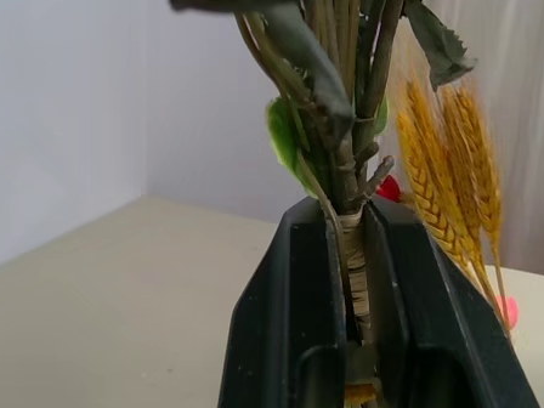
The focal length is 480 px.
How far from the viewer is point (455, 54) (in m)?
0.095

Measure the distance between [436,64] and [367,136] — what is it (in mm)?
27

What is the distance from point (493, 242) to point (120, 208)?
2.467 feet

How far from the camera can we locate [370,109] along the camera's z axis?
84 mm

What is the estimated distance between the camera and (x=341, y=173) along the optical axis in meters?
0.086

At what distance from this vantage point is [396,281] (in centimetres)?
7.0

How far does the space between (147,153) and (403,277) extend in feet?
2.836

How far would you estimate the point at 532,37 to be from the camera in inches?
39.23

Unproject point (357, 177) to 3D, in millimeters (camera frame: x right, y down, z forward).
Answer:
(16, -5, 88)

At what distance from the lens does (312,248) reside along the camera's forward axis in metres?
0.077

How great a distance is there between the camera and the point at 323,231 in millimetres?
81

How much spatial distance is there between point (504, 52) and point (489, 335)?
1142 mm

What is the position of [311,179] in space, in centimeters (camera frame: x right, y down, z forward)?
(0.7, -0.5, 8.7)

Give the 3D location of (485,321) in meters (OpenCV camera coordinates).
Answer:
(0.030, 0.017, 0.067)

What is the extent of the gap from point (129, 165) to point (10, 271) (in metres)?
0.281

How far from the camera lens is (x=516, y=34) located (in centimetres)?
100.9

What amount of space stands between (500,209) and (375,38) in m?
0.148

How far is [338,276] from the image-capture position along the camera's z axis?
7.2cm
